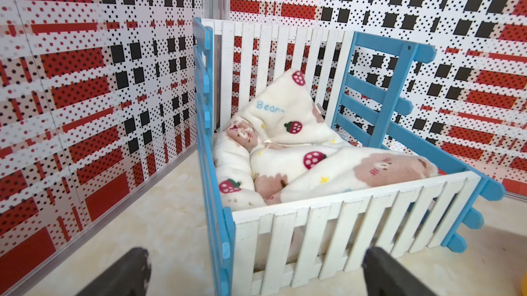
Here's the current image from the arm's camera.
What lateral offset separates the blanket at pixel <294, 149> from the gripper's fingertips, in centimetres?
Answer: Right 6 centimetres
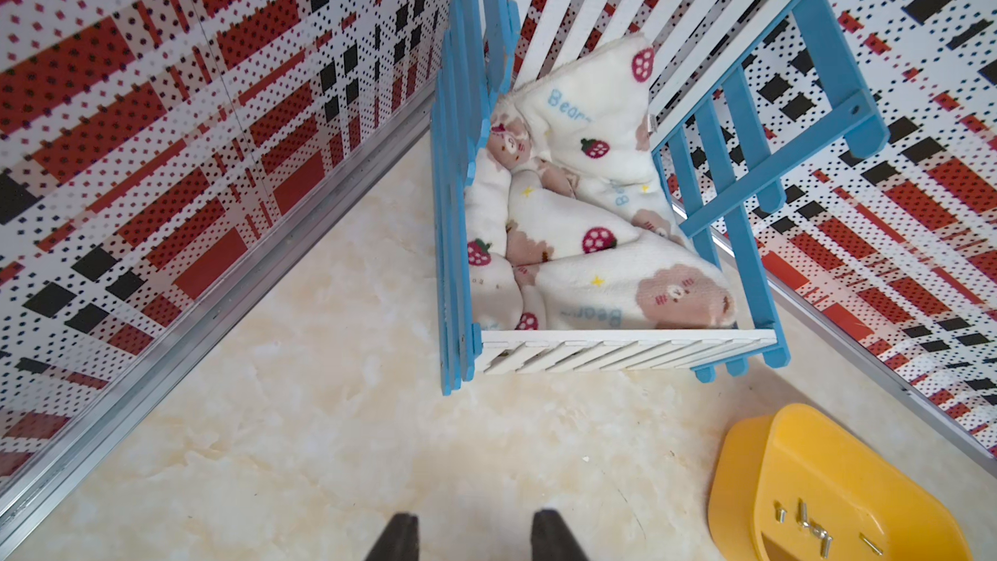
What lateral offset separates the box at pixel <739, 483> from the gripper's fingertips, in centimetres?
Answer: Right 25 centimetres
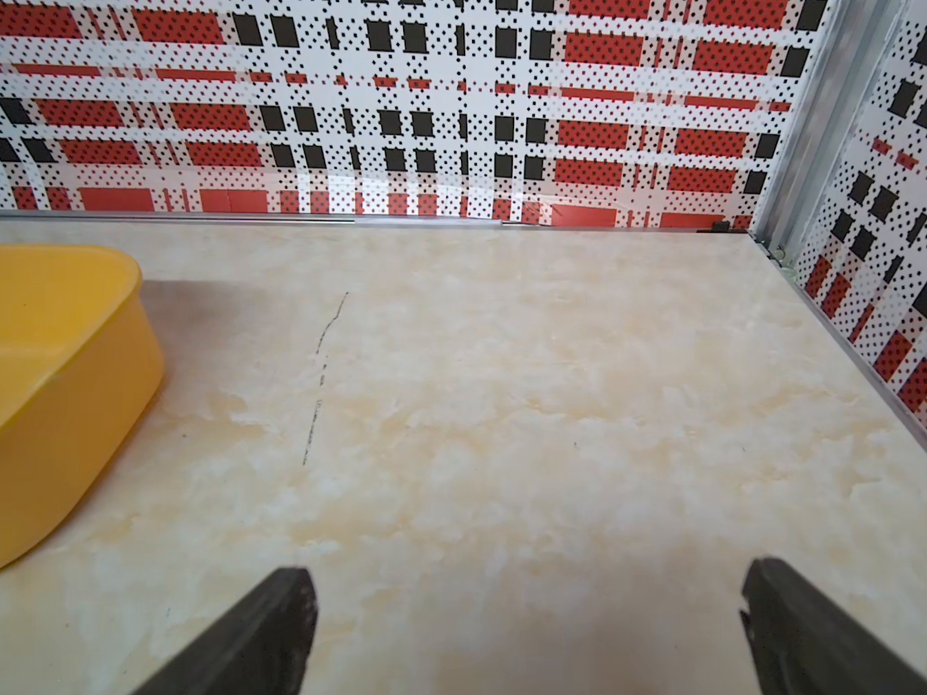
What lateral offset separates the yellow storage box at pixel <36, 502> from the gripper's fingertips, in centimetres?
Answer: Left 20 centimetres
